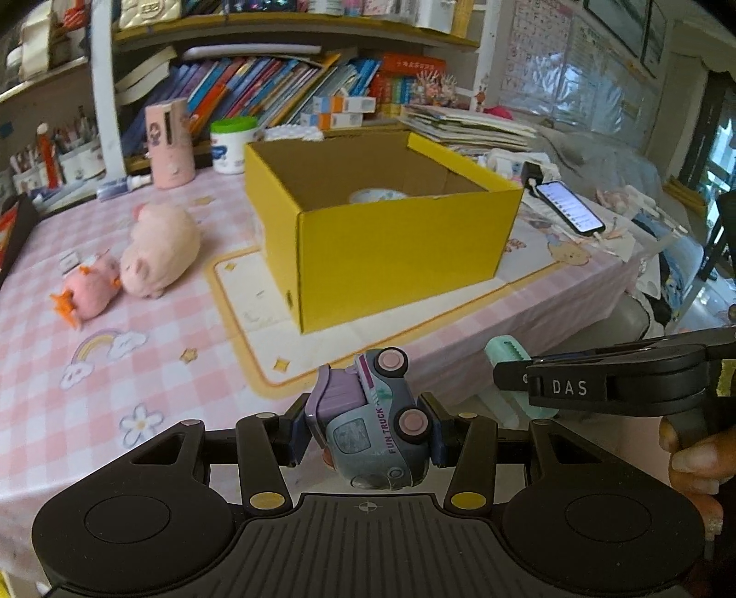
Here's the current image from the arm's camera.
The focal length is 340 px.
I need the depth offset of the spot at pixel (309, 230) relative to the spot at pixel (376, 389), please.
0.109 m
camera distance: the toy truck near (373, 428) less than the spot at pixel (554, 253)?
yes
How far away from the viewer does the spot at pixel (164, 167) sit?
0.499 m
which one closer to camera, the spot at pixel (456, 101) or the spot at pixel (195, 349)?
the spot at pixel (195, 349)
Please compute the straight-line distance between the toy truck near (373, 428) and the spot at pixel (456, 101).
1.046 m
From where this photo was taken, how far away is the spot at pixel (409, 280)?
0.324 m
